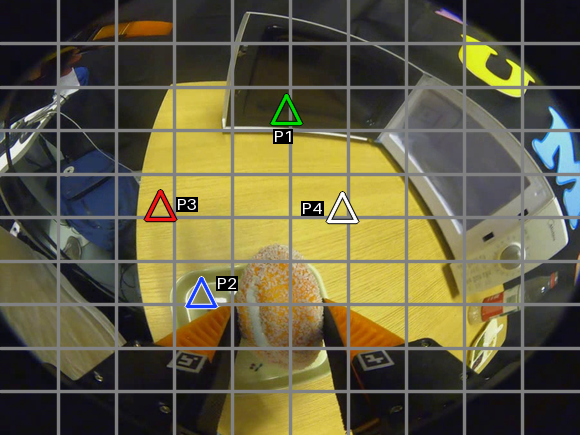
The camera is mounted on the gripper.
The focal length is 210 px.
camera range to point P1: 318 mm
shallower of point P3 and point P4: Point P3
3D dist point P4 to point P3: 259 mm
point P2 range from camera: 196 mm
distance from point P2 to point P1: 343 mm
